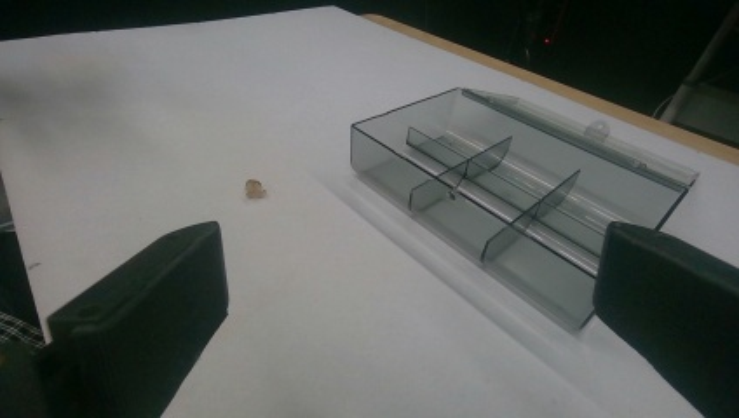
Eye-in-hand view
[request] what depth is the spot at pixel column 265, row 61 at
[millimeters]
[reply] Approximately 465mm
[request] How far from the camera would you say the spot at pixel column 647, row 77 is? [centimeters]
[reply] Approximately 158.8cm
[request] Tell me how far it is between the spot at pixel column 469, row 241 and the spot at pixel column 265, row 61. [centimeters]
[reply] Approximately 36.4cm
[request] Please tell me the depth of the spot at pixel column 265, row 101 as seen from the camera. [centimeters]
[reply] Approximately 37.8cm
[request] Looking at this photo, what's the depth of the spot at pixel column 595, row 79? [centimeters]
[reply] Approximately 177.1cm
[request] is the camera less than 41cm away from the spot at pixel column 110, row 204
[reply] Yes
